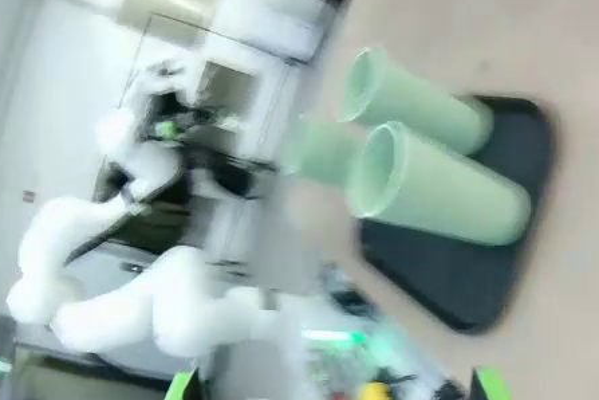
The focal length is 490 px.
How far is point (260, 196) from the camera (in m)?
4.382
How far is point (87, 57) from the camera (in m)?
3.747
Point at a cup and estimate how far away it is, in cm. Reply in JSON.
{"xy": [410, 181], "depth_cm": 39.4}
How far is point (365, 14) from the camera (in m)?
0.961
